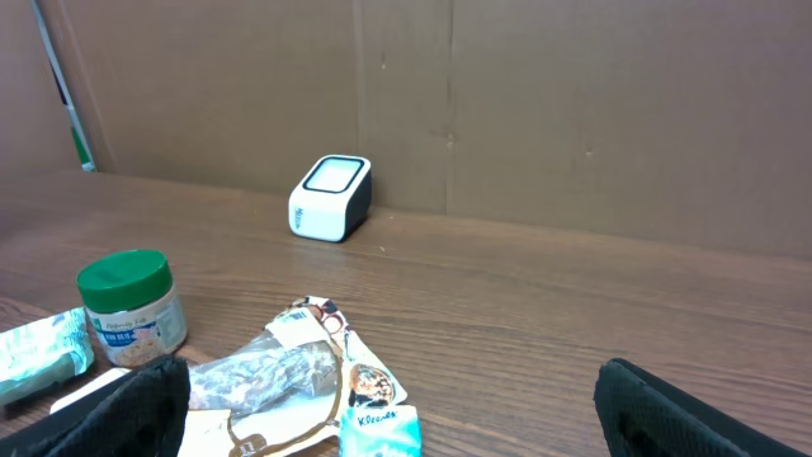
- Which direction, right or left, would the teal pack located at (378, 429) need to go to end up on the other side of the jar as seen by the camera?
A. right B. left
- B
- Splitting the photo down the middle, which half would be wrong to throw away if the jar is needed, right or left?
A. right B. left
- B
- If a scanner read this picture from top to bottom, which of the jar or the packet located at (272, 397) would get scanned last?
A. the jar B. the packet
- B
- Suppose the right side of the image were blacked out. Would the packet located at (272, 397) be hidden?
A. no B. yes
- A
